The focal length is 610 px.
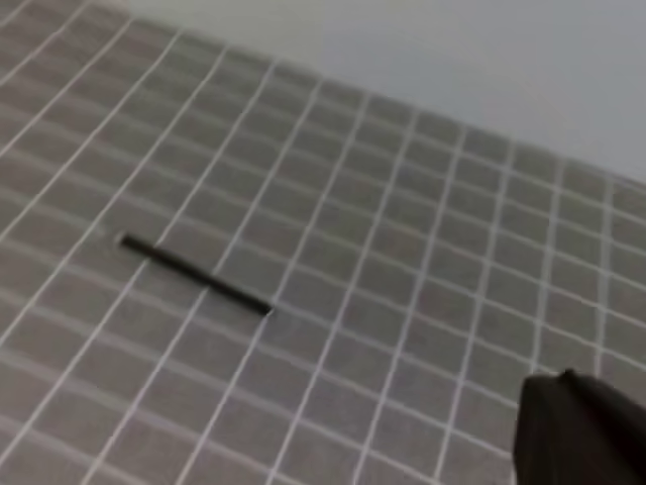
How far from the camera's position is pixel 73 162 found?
49.2 centimetres

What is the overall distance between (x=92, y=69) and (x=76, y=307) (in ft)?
0.819

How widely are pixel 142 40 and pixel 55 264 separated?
0.271m

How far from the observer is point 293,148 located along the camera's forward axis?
56.8 cm

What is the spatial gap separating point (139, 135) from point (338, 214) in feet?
0.605

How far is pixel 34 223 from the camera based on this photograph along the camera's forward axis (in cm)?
44.8

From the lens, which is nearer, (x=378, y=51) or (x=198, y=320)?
(x=198, y=320)

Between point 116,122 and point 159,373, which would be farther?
point 116,122

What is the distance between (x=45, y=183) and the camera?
0.472 meters

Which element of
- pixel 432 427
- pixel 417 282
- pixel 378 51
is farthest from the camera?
pixel 378 51

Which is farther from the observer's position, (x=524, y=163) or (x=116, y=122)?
(x=524, y=163)

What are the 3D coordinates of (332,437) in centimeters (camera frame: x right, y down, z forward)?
(1.4, 12.1, 42.1)

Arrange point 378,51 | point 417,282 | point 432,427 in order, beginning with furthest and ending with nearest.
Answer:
point 378,51, point 417,282, point 432,427

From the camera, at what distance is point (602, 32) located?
0.525m

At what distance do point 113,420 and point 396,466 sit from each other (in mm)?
189

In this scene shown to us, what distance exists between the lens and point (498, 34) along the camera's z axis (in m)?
0.550

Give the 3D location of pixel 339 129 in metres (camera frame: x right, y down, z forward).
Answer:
(0.027, -0.126, 0.594)

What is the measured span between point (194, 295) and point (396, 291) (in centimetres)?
16.5

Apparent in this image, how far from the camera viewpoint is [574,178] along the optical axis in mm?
622

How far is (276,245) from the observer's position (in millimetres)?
501

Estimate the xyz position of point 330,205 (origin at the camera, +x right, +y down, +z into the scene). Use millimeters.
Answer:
(16, -48, 538)

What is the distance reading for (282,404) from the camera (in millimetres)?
420

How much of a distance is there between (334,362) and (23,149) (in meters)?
0.295
